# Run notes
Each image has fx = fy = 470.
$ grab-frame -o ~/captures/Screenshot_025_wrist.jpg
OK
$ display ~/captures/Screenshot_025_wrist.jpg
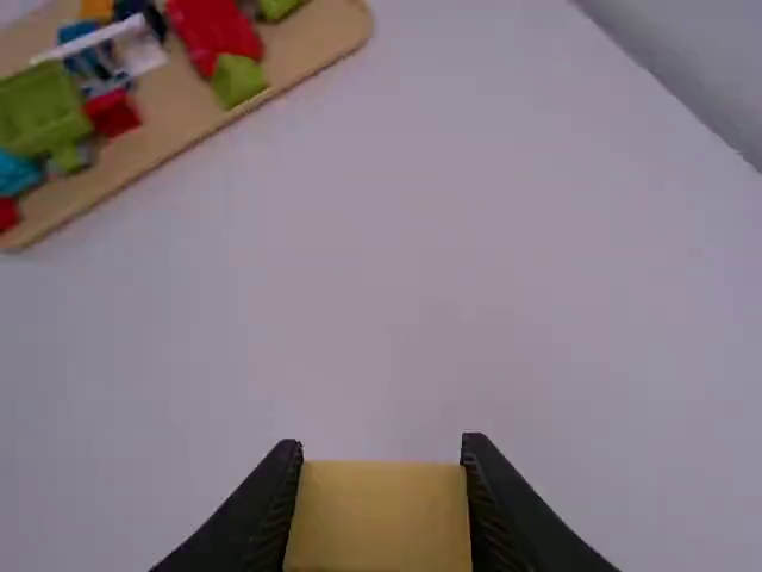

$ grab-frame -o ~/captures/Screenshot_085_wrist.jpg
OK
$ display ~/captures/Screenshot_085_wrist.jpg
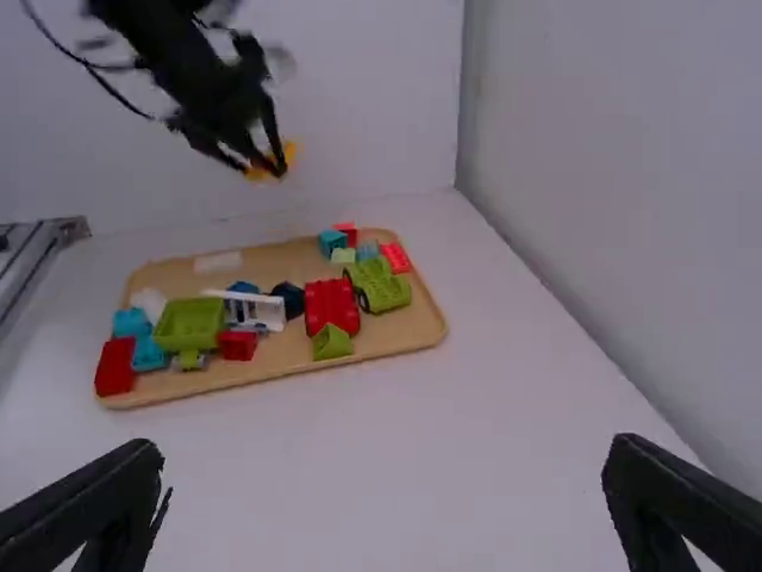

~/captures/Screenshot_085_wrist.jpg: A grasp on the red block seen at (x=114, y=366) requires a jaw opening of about 0.035 m.
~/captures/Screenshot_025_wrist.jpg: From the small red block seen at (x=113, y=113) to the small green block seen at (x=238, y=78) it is 0.107 m.
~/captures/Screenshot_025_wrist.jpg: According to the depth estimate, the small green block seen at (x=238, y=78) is 0.374 m from the camera.
